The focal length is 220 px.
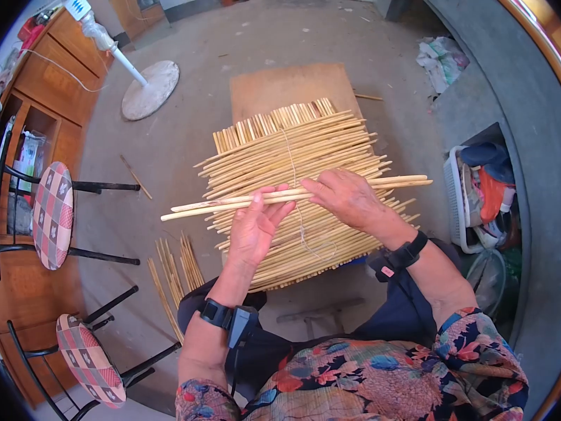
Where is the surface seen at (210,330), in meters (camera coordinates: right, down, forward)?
(-0.107, 0.181, 0.278)

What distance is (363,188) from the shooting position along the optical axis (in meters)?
0.311

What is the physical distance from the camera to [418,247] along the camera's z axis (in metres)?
0.284

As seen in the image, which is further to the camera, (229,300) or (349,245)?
(349,245)

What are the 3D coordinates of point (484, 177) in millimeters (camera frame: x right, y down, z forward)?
(750, -121, 520)

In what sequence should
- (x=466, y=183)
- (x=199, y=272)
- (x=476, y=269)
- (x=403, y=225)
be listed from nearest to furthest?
(x=403, y=225)
(x=476, y=269)
(x=466, y=183)
(x=199, y=272)

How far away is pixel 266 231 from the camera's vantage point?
354 millimetres

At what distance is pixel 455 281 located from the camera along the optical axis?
0.231 m

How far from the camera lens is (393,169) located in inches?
30.34

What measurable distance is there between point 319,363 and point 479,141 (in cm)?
88.6

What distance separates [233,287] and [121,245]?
876mm

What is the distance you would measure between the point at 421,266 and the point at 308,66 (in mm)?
722

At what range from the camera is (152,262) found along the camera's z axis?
0.795 m

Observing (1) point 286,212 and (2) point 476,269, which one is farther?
(2) point 476,269

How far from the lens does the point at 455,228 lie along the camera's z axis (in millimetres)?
627

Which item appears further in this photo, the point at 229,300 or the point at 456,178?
the point at 456,178

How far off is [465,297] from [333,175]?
0.955 feet

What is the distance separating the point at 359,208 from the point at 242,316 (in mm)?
232

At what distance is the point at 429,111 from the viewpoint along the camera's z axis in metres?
0.759

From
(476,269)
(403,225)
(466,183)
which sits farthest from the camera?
(466,183)

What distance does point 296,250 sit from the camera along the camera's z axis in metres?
0.552

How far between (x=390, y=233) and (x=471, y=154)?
732mm

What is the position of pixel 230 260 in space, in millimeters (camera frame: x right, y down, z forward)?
(-77, 77, 323)
